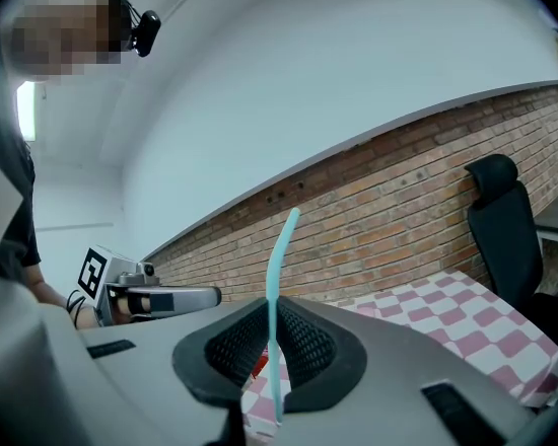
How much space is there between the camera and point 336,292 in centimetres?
71.6

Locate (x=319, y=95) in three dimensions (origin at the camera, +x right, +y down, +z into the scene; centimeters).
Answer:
(18.3, -56.9, 56.0)

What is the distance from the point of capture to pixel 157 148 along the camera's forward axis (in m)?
1.074

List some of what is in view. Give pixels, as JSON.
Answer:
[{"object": "straw", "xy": [277, 259]}]

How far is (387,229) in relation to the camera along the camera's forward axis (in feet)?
2.002

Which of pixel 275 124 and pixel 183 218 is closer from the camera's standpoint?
pixel 275 124

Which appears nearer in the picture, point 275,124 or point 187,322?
point 187,322

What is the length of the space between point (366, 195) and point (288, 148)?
16.19 inches

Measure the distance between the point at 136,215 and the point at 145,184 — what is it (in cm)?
46.6

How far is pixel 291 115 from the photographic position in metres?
0.618

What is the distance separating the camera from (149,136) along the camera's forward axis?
114.5 cm

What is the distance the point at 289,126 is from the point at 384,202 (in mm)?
545

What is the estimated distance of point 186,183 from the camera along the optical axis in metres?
0.939

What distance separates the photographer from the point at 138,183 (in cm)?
130.6

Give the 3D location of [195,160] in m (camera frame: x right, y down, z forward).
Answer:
(-0.543, -0.408, 0.881)

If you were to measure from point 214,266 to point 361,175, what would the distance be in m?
1.120

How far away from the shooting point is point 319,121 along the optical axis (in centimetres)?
57.4
